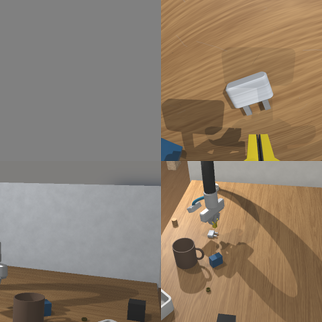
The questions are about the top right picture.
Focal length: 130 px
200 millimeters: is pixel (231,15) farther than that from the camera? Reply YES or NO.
NO.
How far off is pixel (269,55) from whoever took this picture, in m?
Approximately 0.126 meters.
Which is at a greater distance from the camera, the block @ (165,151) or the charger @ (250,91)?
The block.
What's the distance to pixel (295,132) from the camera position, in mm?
Approximately 178 millimeters.
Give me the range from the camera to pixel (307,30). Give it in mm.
Approximately 112 millimeters.
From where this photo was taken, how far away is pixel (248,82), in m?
Approximately 0.124 meters.
